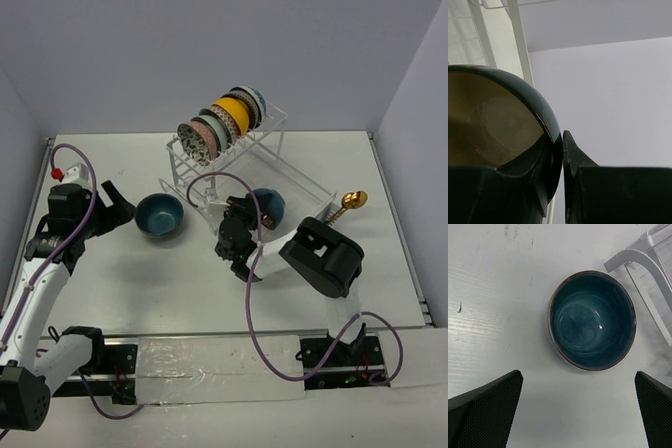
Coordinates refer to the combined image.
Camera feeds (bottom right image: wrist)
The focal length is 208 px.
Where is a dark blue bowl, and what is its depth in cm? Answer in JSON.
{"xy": [592, 320], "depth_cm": 35.1}
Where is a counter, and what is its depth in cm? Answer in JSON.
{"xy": [470, 300], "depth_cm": 27.6}
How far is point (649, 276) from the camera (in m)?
0.419
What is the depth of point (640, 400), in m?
0.138
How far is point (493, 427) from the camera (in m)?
0.106
